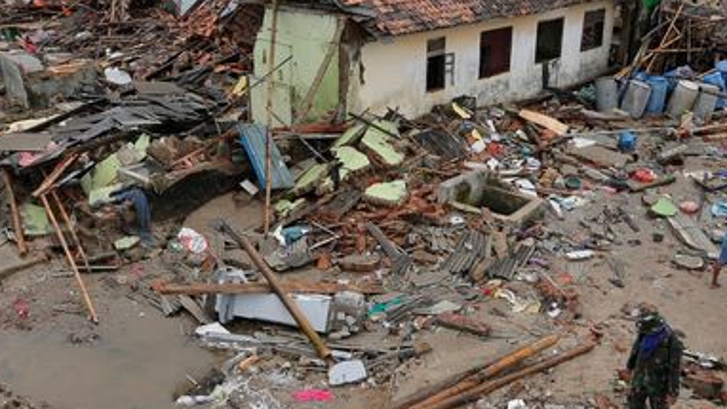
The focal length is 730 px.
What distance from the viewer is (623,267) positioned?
11.1 meters

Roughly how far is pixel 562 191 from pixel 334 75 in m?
4.96

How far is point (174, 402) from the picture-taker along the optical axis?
8.68 meters

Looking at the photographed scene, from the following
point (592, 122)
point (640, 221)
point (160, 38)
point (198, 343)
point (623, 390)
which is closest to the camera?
point (623, 390)

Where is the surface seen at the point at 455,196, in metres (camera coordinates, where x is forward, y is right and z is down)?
(12.85, 1.63, -0.14)

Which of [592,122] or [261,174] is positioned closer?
[261,174]

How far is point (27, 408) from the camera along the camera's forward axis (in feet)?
27.6

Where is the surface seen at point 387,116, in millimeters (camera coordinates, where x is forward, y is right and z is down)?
(14975, 489, -1810)

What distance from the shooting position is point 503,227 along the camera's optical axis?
11.9 metres

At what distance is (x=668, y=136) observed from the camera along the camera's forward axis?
1633 centimetres

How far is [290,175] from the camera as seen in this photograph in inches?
515

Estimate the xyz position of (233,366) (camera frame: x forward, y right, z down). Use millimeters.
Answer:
(9162, -1649, 2043)

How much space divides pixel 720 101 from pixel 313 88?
9.85 m

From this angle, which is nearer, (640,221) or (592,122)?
(640,221)

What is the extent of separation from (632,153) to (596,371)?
8245 mm

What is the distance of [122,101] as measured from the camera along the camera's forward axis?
15965mm

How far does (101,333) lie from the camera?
10009 mm

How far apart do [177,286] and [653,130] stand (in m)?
11.9

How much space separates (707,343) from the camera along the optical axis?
9.26m

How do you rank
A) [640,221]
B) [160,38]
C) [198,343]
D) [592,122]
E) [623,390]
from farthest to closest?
1. [160,38]
2. [592,122]
3. [640,221]
4. [198,343]
5. [623,390]

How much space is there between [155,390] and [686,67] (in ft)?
52.8

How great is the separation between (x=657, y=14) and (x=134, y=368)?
18.3 meters

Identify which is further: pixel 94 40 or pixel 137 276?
pixel 94 40
